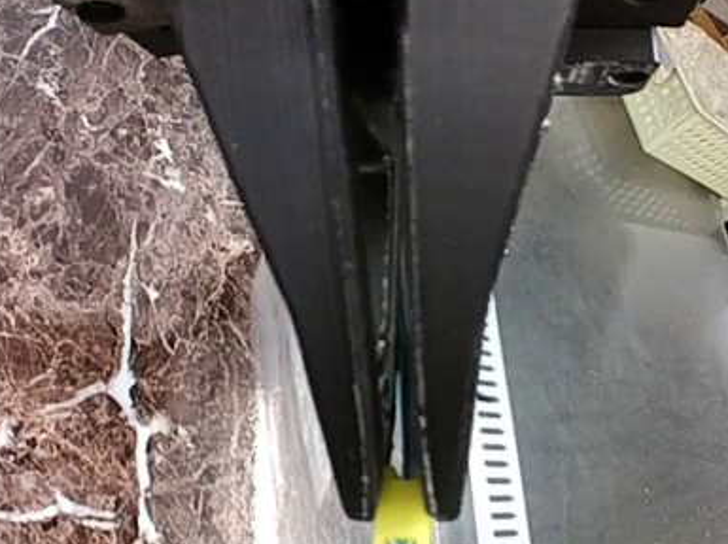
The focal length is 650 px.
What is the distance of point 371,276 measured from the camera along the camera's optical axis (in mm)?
92

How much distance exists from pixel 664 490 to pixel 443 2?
0.46 meters

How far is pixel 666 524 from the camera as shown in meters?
0.41

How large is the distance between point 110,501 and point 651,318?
1.474ft

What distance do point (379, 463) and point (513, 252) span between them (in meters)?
0.41

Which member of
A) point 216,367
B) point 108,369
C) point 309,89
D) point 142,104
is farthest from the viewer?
point 142,104

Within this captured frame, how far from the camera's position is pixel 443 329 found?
0.257 feet

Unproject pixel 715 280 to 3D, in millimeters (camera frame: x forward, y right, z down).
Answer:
(612, 368, 9)

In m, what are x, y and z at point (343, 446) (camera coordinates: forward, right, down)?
(0.087, -0.003, 0.024)

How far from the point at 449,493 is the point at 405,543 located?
11mm

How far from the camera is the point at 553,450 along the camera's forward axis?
1.323 feet

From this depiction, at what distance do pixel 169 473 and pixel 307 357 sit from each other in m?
0.25

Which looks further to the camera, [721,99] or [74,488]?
[721,99]

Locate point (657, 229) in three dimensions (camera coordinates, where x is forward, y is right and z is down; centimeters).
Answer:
(60.4, 29.3, -4.3)

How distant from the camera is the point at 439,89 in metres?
0.07

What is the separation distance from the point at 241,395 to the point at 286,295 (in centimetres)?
26.9

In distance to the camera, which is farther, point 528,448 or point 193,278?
point 528,448

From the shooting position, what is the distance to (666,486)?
0.43 m

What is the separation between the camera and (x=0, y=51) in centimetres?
37.5

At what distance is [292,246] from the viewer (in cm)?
7.8

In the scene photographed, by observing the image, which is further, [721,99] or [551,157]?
[721,99]

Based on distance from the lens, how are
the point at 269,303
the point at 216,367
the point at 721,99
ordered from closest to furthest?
the point at 216,367
the point at 269,303
the point at 721,99

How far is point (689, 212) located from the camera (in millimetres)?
658
